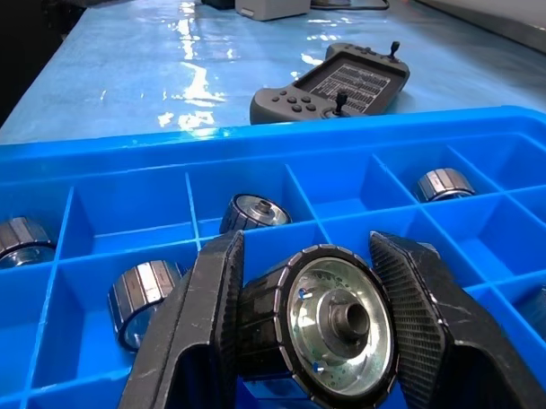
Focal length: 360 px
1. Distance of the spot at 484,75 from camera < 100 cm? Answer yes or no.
yes
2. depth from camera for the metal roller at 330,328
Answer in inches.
Estimated at 3.0 in.
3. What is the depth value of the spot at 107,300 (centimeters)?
Roughly 13.1 cm.
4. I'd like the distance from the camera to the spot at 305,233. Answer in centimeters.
It's about 15.2 cm away.
